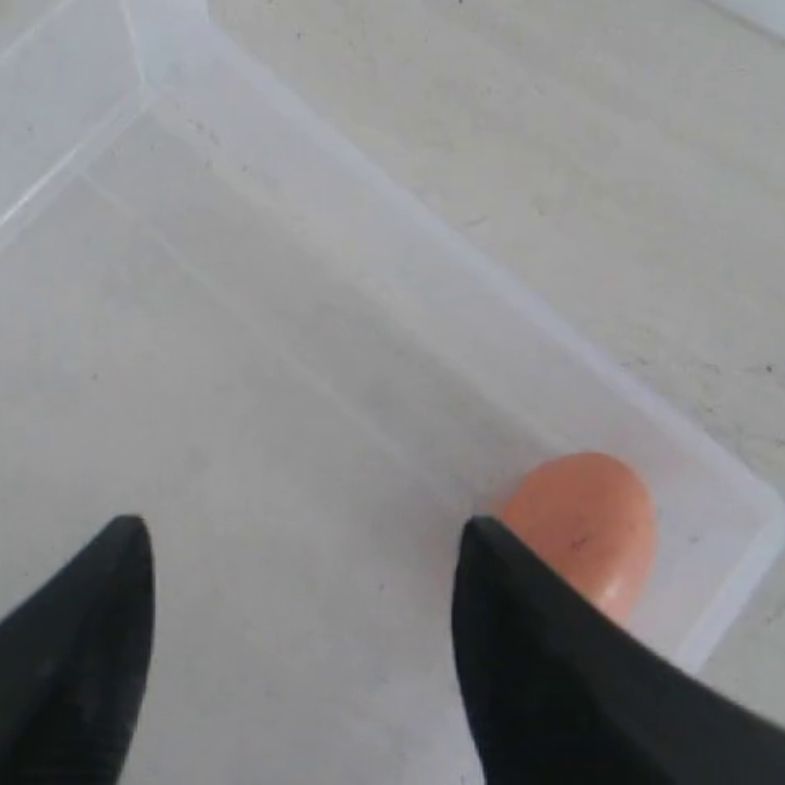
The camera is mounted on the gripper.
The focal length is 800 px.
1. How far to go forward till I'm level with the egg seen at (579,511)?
3.2 inches
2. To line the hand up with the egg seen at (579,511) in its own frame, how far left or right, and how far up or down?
right by 2.8 inches; down by 1.5 inches
